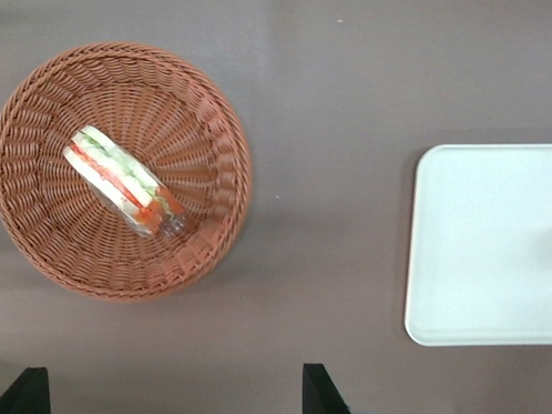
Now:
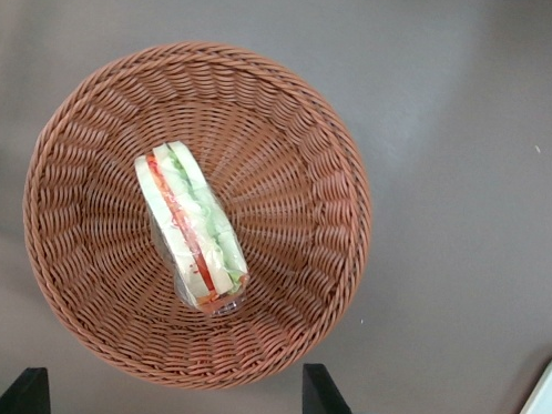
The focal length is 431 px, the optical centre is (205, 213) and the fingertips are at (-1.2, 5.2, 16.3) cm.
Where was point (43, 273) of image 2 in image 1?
[36, 258]
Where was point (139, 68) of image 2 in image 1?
[34, 86]
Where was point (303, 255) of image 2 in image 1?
[211, 167]
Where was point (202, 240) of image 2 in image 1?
[123, 180]
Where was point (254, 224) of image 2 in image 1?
[167, 161]
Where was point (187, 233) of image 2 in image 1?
[112, 180]
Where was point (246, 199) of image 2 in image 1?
[153, 145]
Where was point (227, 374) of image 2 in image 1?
[193, 270]
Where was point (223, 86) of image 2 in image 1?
[99, 73]
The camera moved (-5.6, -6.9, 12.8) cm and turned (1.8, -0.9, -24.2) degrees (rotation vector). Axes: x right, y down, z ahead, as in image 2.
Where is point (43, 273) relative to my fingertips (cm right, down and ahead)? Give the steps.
Match in image 1: (36, 258)
Lens distortion: small
Without the rotation = (36, 258) rotated by (-1.8, 0.9, 24.2) degrees = (37, 199)
Shift in y = 199 - 273 = -74 px
Pixels from centre = 199 - 213 = -14 px
Depth = (focal length * move down - pixels from centre * move ahead) / shift = (431 * (-6.9) - (-14) * 12.8) / (-74) = (-2973.9 - (-179.2)) / (-74) = -2794.7 / (-74) = 37.8 cm
Right of the camera = (x - centre x) * depth / focal length = (43 - 205) * 37.8 / 431 = -14.2 cm
Down from the camera = (y - centre y) * depth / focal length = (273 - 213) * 37.8 / 431 = 5.3 cm
From the fingertips = (right, down, depth) - fingertips = (-14.2, 5.3, 37.8) - (-1.2, 5.2, 16.3) = (-13.0, 0.1, 21.5) cm
Between the fingers? no
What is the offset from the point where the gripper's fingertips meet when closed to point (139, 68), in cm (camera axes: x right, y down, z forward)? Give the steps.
Match in image 1: (34, 86)
Lens distortion: small
Without the rotation = (34, 86) rotated by (-1.8, 0.9, 24.2) degrees = (106, 44)
Shift in x = 106 - 139 = -33 px
Pixels from centre = 106 - 205 = -99 px
Depth = (focal length * move right - pixels from centre * move ahead) / shift = (431 * (-5.6) - (-99) * 12.8) / (-33) = (-2413.6 - (-1267.2)) / (-33) = -1146.4 / (-33) = 34.7 cm
Right of the camera = (x - centre x) * depth / focal length = (139 - 205) * 34.7 / 431 = -5.3 cm
Down from the camera = (y - centre y) * depth / focal length = (68 - 213) * 34.7 / 431 = -11.7 cm
From the fingertips = (right, down, depth) - fingertips = (-5.3, -11.7, 34.7) - (-1.2, 5.2, 16.3) = (-4.1, -16.9, 18.4) cm
Between the fingers? no
